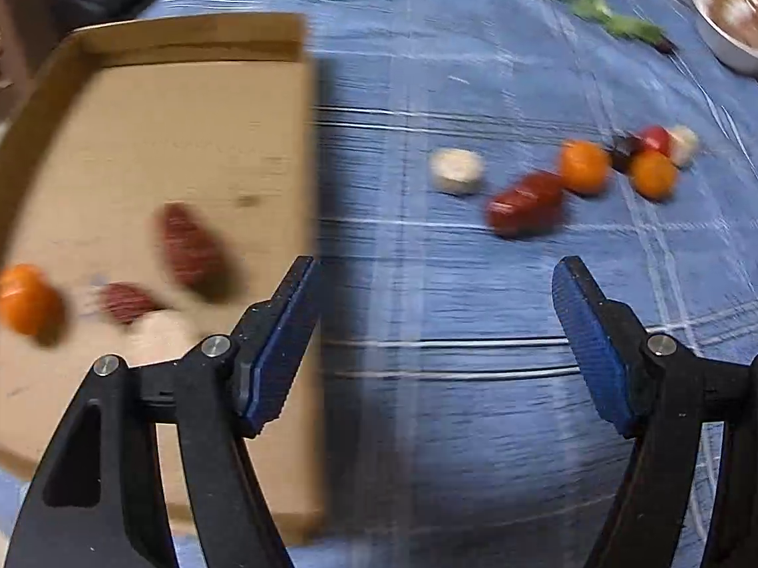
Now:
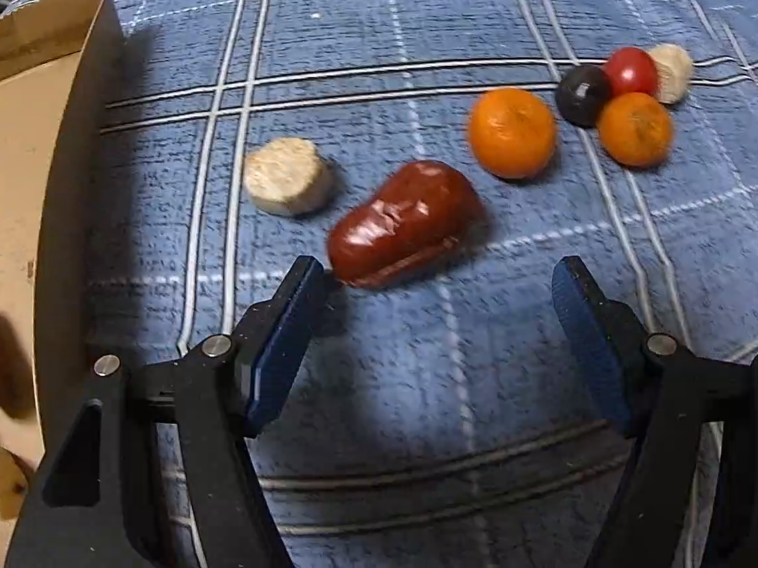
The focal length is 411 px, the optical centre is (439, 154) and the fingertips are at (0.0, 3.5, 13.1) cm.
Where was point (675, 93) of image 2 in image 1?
[683, 159]
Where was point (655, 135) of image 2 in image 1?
[666, 182]
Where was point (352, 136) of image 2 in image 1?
[491, 157]
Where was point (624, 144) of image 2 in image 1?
[646, 185]
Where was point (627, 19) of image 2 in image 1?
[658, 107]
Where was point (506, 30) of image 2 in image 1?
[580, 106]
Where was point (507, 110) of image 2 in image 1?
[584, 152]
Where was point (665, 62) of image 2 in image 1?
[680, 139]
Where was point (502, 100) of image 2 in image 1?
[579, 149]
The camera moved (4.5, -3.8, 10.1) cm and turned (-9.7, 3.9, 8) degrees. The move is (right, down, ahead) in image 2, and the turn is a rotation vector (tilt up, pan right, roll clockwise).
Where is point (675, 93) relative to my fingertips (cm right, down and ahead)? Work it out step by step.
Match in image 1: (683, 159)
Lens distortion: large, but it mostly cancels out here
Corrected for the turn = (683, 159) rotated by (9.7, -3.9, -8) degrees = (644, 58)
Shift in y = 58 - 93 = -35 px
Pixels from centre = 58 - 154 = -96 px
Depth = (focal length * move down - pixels from centre * move ahead) / shift = (411 * (-3.8) - (-96) * 10.1) / (-35) = (-1561.8 - (-969.6)) / (-35) = -592.2 / (-35) = 16.9 cm
Right of the camera ≈ 11.1 cm
Down from the camera ≈ -2.9 cm
Offset = (right, down, depth) - fingertips = (11.1, -2.9, 16.9) - (0.0, 3.5, 13.1) = (11.1, -6.4, 3.8) cm
If I closed now, would that point be between the fingertips? no
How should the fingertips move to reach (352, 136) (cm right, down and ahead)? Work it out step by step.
Match in image 1: (491, 157)
Lens distortion: small
Corrected for the turn = (491, 157) rotated by (9.7, -3.9, -8) degrees = (458, 82)
Shift in x = 458 - 352 = 106 px
Pixels from centre = 458 - 439 = 19 px
Depth = (focal length * move right - pixels from centre * move ahead) / shift = (411 * 4.5 - 19 * 10.1) / 106 = (1849.5 - 191.9) / 106 = 1657.6 / 106 = 15.6 cm
Right of the camera = (x - centre x) * depth / focal length = (352 - 439) * 15.6 / 411 = -3.3 cm
Down from the camera = (y - centre y) * depth / focal length = (136 - 154) * 15.6 / 411 = -0.7 cm
Offset = (right, down, depth) - fingertips = (-3.3, -0.7, 15.6) - (0.0, 3.5, 13.1) = (-3.3, -4.2, 2.5) cm
If I closed now, would that point be between the fingertips? no
